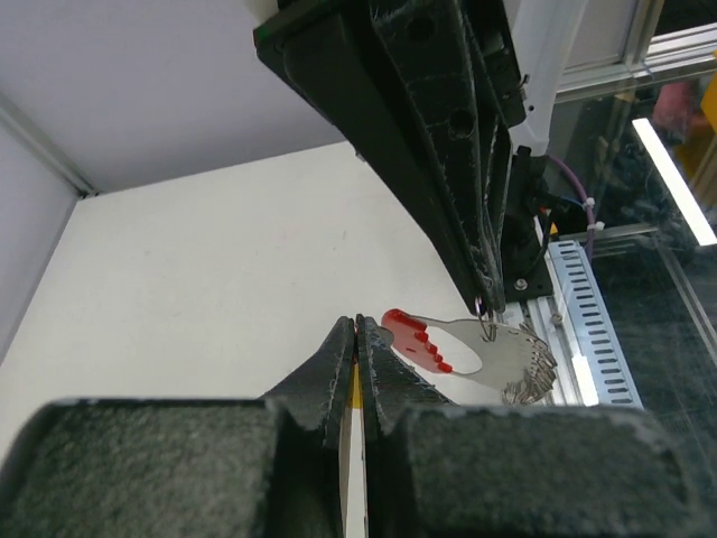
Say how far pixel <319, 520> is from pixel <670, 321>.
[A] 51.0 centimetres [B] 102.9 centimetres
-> A
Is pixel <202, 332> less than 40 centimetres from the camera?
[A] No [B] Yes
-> A
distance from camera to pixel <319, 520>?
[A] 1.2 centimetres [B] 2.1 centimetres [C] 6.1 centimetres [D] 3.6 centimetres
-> C
